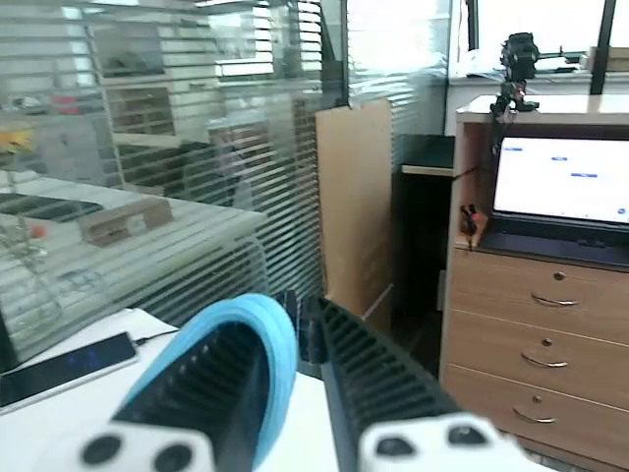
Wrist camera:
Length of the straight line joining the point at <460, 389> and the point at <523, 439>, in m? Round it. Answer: 0.21 m.
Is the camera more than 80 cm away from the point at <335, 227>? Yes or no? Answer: Yes.
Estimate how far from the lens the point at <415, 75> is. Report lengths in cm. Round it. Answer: 159 cm.
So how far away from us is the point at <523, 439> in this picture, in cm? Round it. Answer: 126 cm.
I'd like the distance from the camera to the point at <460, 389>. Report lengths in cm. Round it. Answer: 131 cm.
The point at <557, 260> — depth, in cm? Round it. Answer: 105 cm.
